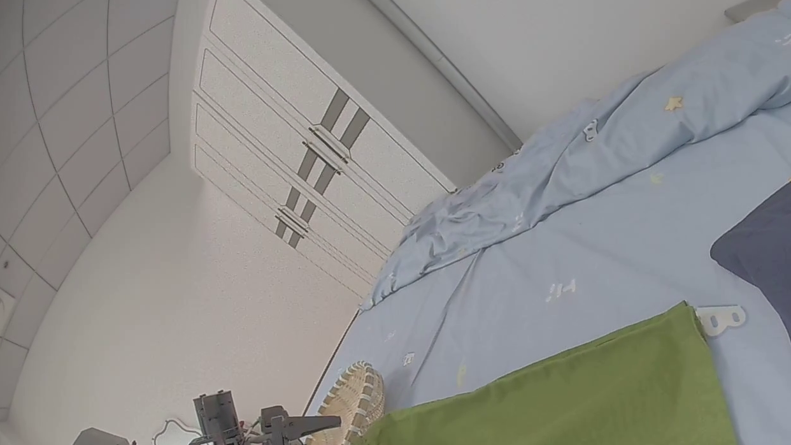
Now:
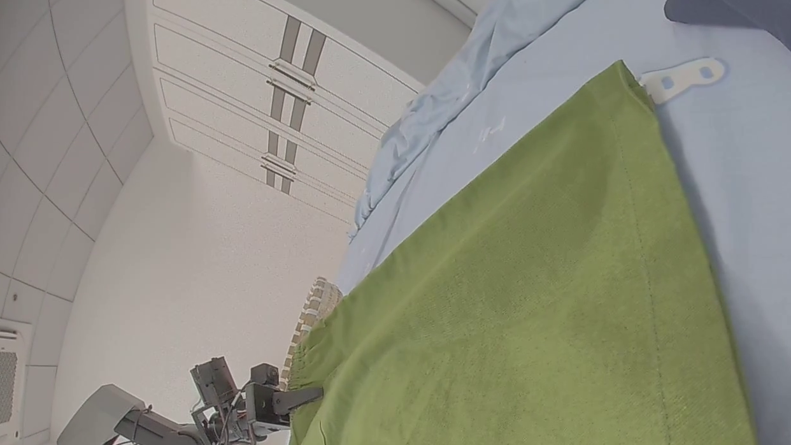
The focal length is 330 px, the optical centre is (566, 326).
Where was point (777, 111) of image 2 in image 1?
[772, 360]
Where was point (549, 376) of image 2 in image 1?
out of view
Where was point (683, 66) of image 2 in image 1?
[722, 308]
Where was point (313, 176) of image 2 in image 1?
[326, 239]
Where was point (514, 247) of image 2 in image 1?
[626, 414]
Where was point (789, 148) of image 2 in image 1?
[775, 384]
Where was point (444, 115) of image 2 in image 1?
[492, 236]
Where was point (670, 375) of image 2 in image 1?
out of view
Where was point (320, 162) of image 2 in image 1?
[335, 228]
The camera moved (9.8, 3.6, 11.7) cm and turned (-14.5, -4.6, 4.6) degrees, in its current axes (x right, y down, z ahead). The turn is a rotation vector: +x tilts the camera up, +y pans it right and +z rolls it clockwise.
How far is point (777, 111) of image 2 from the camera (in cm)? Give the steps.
Same point in image 1: (772, 360)
Lens distortion: too large to triangulate
Depth by eye ≈ 9.6 cm
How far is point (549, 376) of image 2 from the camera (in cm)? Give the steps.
Same point in image 1: out of view, so can't triangulate
Depth by eye ≈ 11.8 cm
